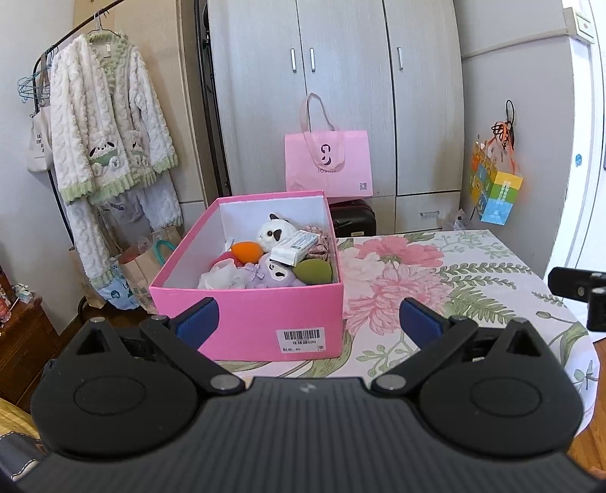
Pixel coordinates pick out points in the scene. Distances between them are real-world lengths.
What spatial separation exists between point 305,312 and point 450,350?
210 mm

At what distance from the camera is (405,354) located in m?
0.298

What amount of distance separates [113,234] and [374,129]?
145.1 cm

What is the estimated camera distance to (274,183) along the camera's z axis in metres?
1.153

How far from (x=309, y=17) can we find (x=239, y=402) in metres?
1.191

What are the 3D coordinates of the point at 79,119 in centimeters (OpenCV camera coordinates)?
(-73.6, -37.4, 64.2)

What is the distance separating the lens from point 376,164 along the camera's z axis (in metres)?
1.137

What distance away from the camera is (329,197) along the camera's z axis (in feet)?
3.351

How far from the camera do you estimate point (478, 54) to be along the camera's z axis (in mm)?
836

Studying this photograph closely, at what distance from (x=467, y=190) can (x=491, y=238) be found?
2.453 feet

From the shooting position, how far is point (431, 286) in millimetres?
408

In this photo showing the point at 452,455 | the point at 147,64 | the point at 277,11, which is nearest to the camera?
the point at 452,455

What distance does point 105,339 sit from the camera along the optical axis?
7.2 centimetres

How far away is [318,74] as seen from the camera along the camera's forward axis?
0.970 metres

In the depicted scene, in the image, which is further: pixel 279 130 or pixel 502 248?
pixel 279 130

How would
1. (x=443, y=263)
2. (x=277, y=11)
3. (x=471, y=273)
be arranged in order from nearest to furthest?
(x=471, y=273) < (x=443, y=263) < (x=277, y=11)

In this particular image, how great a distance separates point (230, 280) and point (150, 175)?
0.898 m

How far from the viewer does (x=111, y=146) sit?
2.566 ft

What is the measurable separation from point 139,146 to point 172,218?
39.8cm

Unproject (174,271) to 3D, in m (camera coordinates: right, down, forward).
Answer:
(-0.166, 0.047, 0.328)

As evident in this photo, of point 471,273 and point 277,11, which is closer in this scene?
point 471,273

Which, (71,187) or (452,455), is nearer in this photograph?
(452,455)

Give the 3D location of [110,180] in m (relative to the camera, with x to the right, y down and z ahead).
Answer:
(-0.679, -0.185, 0.798)
